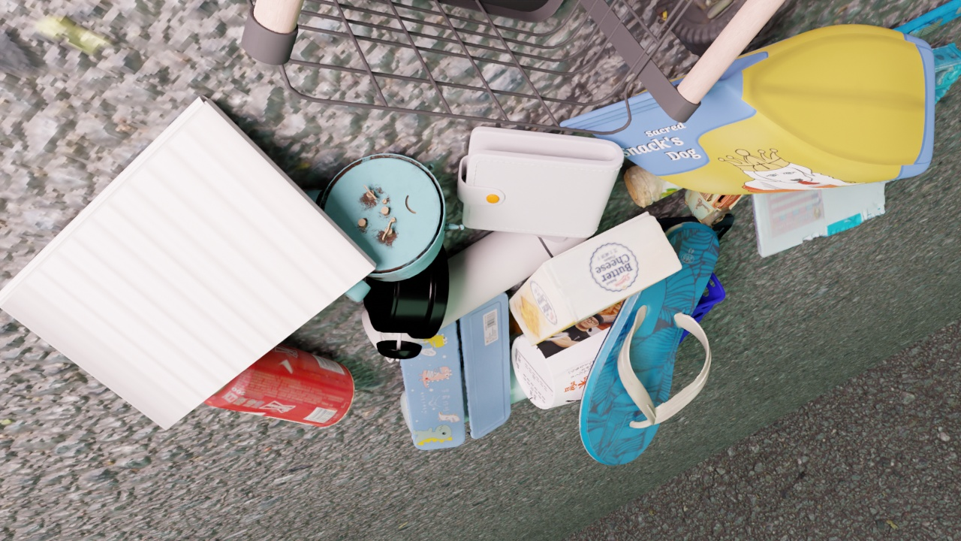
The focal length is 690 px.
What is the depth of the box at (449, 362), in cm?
75.5
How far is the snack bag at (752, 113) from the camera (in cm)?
49.2
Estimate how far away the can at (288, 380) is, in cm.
63.1
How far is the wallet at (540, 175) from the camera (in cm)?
54.5
